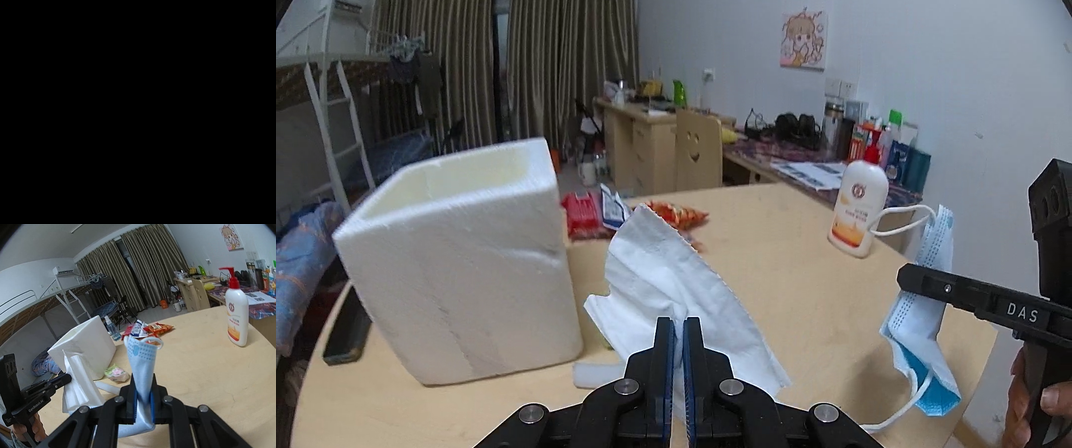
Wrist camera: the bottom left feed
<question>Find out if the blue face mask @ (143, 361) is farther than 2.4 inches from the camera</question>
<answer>Yep</answer>
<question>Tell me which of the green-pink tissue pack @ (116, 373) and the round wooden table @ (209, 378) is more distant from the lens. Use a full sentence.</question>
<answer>Between the round wooden table @ (209, 378) and the green-pink tissue pack @ (116, 373), the one that lies farther from the camera is the green-pink tissue pack.</answer>
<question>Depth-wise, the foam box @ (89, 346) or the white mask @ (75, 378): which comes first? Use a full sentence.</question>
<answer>Comparing the foam box @ (89, 346) with the white mask @ (75, 378), the nearer to the camera is the white mask.</answer>
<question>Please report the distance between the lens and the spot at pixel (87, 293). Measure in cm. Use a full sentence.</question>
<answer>The camera sees the spot at pixel (87, 293) at a depth of 369.2 centimetres.</answer>
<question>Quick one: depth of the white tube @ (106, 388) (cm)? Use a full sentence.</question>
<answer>Relative to the camera, the white tube @ (106, 388) sits at a depth of 28.6 centimetres.</answer>
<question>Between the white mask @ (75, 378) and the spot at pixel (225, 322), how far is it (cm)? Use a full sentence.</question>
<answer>distance from the spot at pixel (225, 322) to the white mask @ (75, 378) is roughly 46.9 centimetres</answer>
